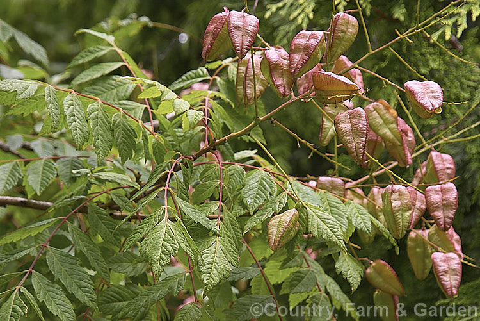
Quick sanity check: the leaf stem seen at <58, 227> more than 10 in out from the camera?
Yep.
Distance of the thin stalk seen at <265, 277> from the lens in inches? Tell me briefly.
The thin stalk seen at <265, 277> sits about 24.4 in away.
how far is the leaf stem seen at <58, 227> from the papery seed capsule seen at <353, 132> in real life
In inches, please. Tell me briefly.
Roughly 10.5 in in a straight line.
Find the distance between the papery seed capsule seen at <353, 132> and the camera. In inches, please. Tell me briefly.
The camera is 20.4 in from the papery seed capsule seen at <353, 132>.
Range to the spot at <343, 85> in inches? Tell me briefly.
About 20.1 in.
